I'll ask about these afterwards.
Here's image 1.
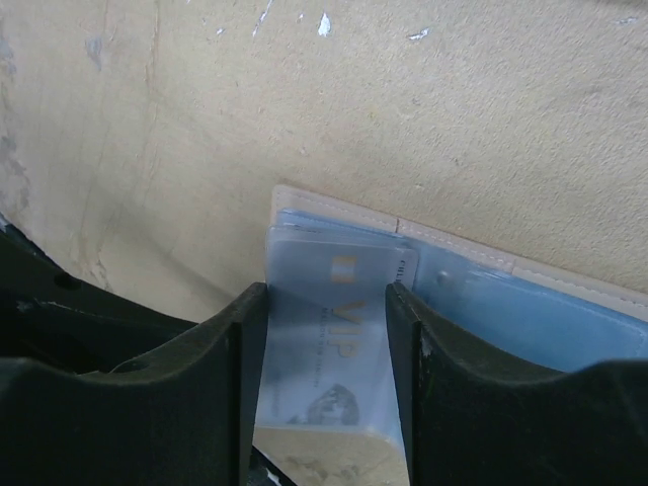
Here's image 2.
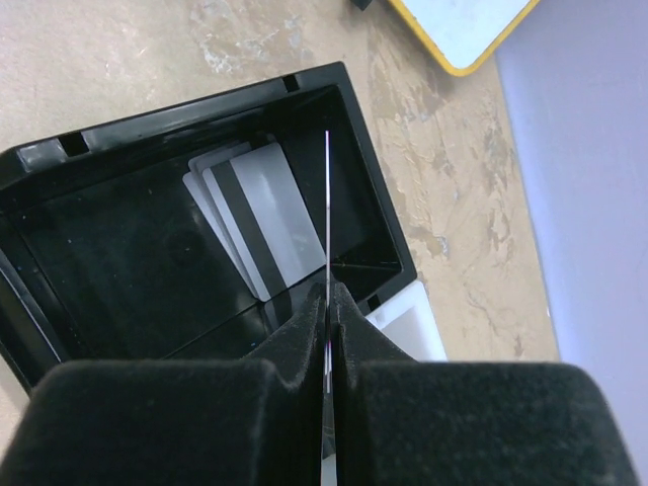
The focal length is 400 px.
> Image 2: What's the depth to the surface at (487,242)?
38.4 centimetres
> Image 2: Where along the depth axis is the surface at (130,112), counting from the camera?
20.8 centimetres
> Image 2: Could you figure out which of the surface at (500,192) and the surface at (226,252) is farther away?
the surface at (500,192)
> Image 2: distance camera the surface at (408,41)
32.2 centimetres
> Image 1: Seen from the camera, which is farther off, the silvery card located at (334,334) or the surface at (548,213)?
the silvery card located at (334,334)
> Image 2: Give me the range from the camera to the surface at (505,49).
40.5 centimetres
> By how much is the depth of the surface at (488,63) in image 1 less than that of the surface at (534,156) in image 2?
30.4 centimetres
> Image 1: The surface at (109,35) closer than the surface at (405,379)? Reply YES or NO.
NO
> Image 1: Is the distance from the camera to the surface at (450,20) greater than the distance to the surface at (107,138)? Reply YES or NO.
NO
